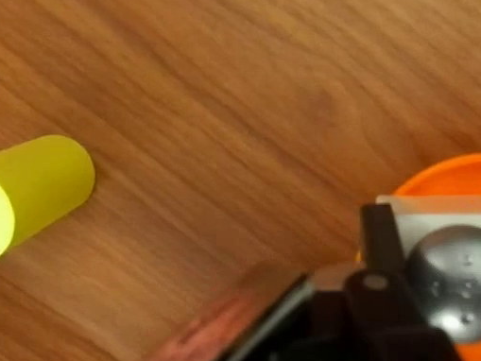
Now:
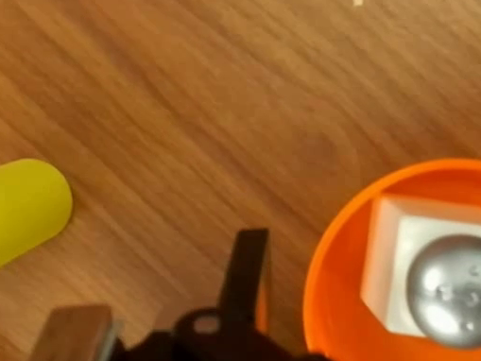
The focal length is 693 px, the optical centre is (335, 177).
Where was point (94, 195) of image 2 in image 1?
[114, 163]
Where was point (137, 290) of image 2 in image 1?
[162, 250]
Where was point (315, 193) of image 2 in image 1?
[319, 145]
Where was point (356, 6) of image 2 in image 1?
out of view
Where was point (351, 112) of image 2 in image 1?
[347, 67]
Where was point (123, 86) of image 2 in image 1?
[132, 60]
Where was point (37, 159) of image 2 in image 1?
[58, 134]
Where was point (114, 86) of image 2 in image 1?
[125, 61]
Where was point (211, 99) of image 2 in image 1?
[215, 66]
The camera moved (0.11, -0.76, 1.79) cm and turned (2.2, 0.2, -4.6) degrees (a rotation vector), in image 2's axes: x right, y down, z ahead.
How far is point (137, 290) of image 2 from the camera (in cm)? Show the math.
Same point in image 1: (162, 250)
Lens distortion: small
Without the rotation = (162, 250) rotated by (-2.2, -0.2, 4.6) degrees = (152, 263)
Shift in y = 263 - 290 = -27 px
Pixels from centre = 263 - 177 = 86 px
Depth = (focal length × move down - pixels from centre × move ahead) / shift = (693 × (-0.76) - 86 × 1.79) / (-27) = (-526.68 - 153.94) / (-27) = -680.62 / (-27) = 25.2 cm
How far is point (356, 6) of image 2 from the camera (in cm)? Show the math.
Same point in image 1: out of view, so can't triangulate
Depth by eye ≈ 22.4 cm
